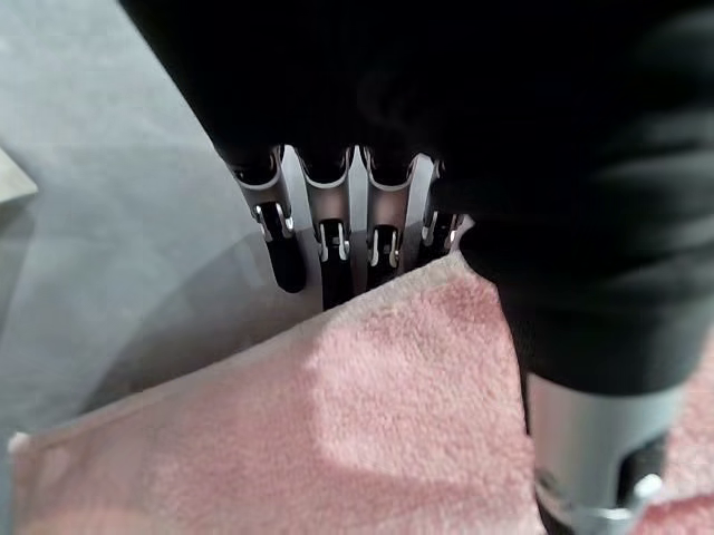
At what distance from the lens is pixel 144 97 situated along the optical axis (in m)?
0.165

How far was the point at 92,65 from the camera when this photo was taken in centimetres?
15.7

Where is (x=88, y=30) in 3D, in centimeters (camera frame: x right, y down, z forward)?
(-12.3, -11.5, 15.4)

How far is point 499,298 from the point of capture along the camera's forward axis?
0.253 feet

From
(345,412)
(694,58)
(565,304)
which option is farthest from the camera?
(345,412)

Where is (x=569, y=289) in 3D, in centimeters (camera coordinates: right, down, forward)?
(3.6, 0.0, 6.1)

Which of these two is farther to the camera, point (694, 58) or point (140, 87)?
point (140, 87)

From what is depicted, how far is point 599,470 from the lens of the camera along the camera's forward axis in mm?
77

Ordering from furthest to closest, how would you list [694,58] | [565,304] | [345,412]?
[345,412]
[565,304]
[694,58]

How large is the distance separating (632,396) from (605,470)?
0.023 meters

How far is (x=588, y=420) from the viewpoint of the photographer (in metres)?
0.073

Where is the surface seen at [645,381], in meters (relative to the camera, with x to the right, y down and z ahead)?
(0.051, 0.017, 0.064)

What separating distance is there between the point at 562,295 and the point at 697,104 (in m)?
0.032

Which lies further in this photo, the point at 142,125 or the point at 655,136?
the point at 142,125

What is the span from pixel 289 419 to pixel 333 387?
2.3cm

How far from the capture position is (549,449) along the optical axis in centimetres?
8.5

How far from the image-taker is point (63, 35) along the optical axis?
15.1cm

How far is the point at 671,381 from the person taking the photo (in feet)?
0.208

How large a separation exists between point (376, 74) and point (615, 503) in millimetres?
106

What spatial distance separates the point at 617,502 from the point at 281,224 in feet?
0.480

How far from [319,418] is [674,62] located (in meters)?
0.144

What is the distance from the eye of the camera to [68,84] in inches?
6.07
